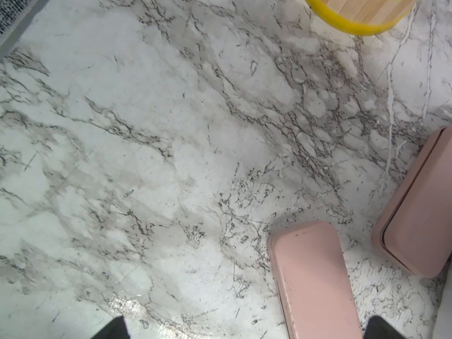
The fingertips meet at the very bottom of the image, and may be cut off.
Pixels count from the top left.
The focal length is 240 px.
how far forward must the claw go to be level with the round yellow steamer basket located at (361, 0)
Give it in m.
~0.242 m
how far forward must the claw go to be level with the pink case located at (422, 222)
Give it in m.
~0.146 m
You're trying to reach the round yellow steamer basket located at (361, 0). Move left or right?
right
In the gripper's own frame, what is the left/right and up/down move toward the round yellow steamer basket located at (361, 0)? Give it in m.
0.123 m to the right; 0.137 m up
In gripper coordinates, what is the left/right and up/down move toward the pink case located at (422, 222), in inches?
7.3 in to the right; 2.0 in down
